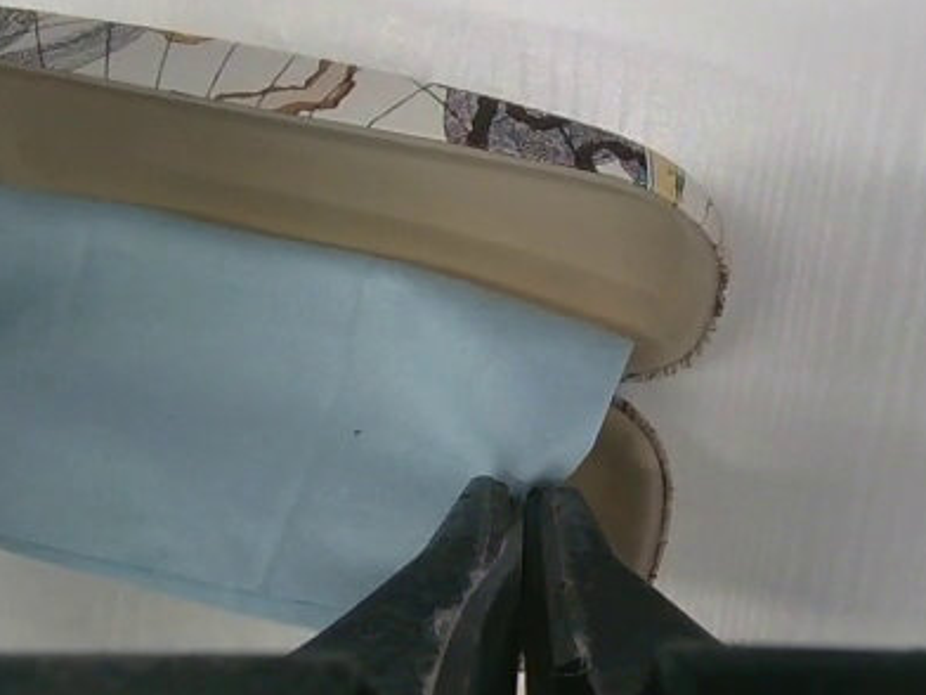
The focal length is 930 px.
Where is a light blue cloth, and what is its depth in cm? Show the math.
Location: (164, 403)
Edge pixels: (164, 589), (252, 236)
Apparent size = sqrt((252 - 164)^2 + (589 - 236)^2) = 364 px
True size ≈ 6.1 cm
Distance = focal length * true size / apparent size = 930 * 6.1 / 364 = 15.6 cm
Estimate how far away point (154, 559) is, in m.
0.154
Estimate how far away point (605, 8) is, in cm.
17.9
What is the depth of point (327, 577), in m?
0.152
